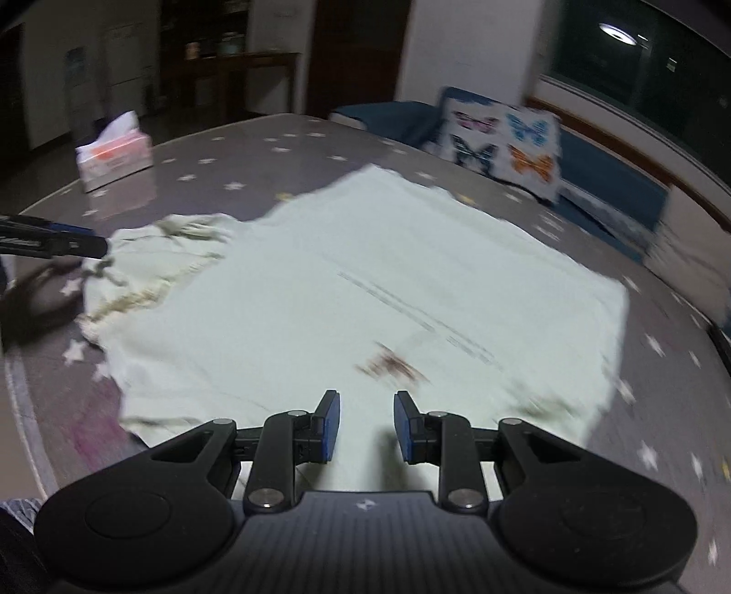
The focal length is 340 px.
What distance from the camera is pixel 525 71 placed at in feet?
4.452

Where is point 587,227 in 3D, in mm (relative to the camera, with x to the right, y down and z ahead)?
(1033, -417, 1311)

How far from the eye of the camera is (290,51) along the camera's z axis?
2061 millimetres

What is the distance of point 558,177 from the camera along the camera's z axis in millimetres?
1441

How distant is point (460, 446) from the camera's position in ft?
0.263

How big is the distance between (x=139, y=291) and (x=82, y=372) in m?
0.077

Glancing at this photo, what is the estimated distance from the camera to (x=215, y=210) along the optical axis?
0.344 meters

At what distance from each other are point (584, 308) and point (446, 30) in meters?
2.034

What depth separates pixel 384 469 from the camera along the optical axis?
0.174 metres

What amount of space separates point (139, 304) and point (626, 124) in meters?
2.567

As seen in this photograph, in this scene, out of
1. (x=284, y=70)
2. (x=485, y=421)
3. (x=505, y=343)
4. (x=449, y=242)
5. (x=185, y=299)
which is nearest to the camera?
(x=485, y=421)

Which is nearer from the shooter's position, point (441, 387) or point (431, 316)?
point (441, 387)

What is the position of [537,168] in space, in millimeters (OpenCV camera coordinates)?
(776, -671, 1304)

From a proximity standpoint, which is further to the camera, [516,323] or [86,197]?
[86,197]

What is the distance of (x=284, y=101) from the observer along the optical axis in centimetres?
239.2

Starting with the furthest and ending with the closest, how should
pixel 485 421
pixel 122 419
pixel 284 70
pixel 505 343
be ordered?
1. pixel 284 70
2. pixel 505 343
3. pixel 485 421
4. pixel 122 419

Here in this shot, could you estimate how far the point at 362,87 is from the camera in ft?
6.663

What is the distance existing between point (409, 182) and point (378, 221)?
119 mm

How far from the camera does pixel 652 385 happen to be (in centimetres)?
24.4

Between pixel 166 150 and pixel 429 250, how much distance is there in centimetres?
50.7

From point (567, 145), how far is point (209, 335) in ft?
5.943

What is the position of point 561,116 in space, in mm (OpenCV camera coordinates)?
(1186, -1212, 1553)

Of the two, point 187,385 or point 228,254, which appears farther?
point 228,254
